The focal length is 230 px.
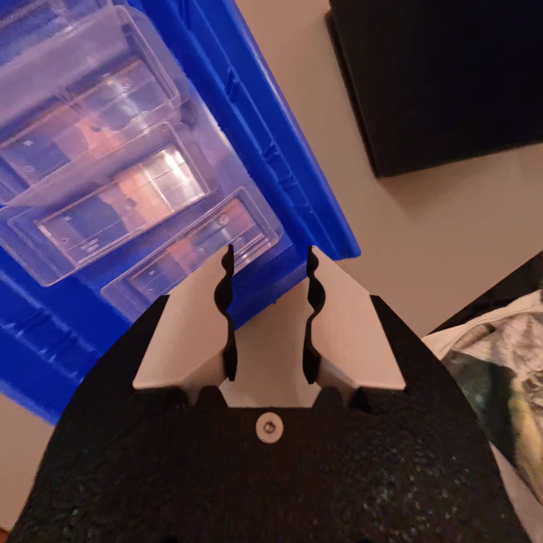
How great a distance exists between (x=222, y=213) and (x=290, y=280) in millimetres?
95

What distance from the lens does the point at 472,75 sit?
5.47 inches

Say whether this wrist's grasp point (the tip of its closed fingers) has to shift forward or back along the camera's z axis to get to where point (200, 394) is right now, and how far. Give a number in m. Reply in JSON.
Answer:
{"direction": "back", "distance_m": 0.093}

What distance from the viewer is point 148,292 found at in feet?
0.721

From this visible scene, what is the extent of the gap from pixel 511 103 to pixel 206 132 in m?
0.213

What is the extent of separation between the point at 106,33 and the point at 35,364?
223mm

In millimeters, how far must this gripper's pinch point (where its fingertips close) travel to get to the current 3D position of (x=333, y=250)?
53

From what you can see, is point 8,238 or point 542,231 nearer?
point 8,238

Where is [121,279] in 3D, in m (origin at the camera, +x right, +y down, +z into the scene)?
(-0.137, 0.007, 0.209)

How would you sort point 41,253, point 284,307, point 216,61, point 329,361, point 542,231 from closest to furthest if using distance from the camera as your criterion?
1. point 329,361
2. point 216,61
3. point 41,253
4. point 284,307
5. point 542,231

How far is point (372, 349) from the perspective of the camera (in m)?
0.072

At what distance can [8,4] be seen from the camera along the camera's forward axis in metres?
0.158

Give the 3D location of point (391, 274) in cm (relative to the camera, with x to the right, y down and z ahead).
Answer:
(15.4, 0.4, 29.3)

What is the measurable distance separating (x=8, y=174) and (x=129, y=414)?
235 millimetres

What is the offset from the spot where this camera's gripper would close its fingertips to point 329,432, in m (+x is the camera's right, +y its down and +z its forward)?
(0.012, 0.049, -0.103)

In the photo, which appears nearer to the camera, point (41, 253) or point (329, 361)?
point (329, 361)

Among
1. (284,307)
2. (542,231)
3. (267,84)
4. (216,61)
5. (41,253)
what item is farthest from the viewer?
(542,231)

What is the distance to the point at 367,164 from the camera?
252mm

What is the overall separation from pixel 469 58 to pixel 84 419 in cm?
24.4

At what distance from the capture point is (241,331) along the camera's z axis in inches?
10.22

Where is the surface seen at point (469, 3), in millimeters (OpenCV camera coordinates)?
(109, -147, 125)

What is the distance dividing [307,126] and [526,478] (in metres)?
0.516

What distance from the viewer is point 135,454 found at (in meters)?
0.046

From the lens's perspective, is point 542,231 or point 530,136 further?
point 542,231

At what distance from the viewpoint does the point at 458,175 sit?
28.2 centimetres

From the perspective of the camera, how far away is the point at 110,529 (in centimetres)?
3.8

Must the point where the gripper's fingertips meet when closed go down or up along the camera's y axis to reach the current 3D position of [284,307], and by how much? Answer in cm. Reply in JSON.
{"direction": "down", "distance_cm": 5.7}
